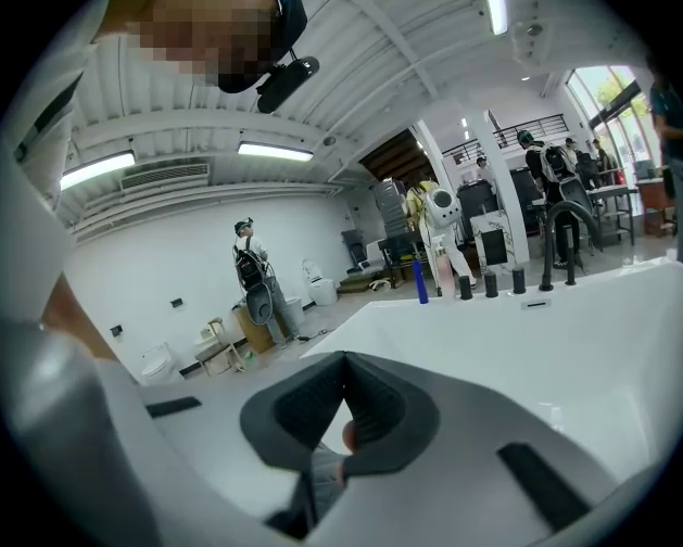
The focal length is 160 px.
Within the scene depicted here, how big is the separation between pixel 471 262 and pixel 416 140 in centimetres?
266.8

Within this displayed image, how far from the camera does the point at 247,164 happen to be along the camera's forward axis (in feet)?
7.720

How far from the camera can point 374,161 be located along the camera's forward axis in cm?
331.7

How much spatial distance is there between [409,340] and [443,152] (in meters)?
8.416

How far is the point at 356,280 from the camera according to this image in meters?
3.764

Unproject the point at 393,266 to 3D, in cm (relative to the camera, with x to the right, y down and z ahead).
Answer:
(93.1, -12.6, 284.3)

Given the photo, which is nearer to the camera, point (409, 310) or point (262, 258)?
point (409, 310)

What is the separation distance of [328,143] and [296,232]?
195.4 cm

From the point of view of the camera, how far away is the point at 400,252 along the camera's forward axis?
121.85 inches

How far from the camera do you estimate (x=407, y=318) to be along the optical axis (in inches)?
27.39

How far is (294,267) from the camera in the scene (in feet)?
11.252

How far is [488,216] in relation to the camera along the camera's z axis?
5.114 feet

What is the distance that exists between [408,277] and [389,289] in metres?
0.484

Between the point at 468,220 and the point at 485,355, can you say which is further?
the point at 468,220

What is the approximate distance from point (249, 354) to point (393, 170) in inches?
187.34

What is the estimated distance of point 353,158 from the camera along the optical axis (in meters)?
2.995

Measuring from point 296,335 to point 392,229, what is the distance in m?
2.677

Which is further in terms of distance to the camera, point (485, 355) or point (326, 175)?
point (326, 175)

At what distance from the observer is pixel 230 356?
1916 mm

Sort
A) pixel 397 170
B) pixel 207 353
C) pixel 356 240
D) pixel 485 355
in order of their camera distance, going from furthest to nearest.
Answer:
pixel 356 240
pixel 397 170
pixel 207 353
pixel 485 355

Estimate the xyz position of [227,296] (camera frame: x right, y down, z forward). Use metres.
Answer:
(-1.963, 0.403, 2.504)

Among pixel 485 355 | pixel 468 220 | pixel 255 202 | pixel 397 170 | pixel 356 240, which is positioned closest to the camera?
pixel 485 355

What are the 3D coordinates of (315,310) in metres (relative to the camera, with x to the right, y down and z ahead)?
(-0.514, 0.738, 3.167)
